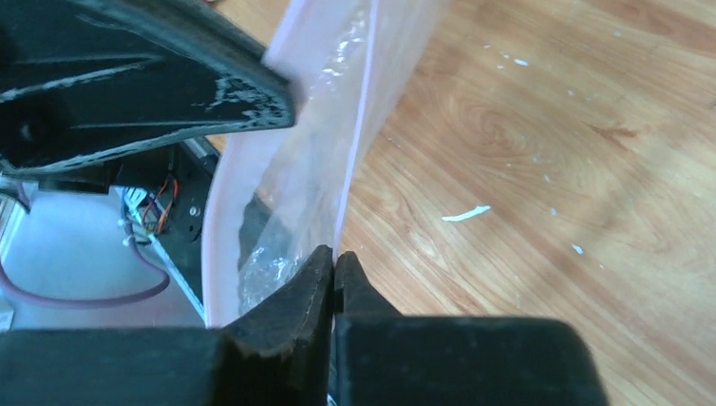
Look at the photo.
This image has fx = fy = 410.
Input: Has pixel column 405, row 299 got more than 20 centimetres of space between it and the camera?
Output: Yes
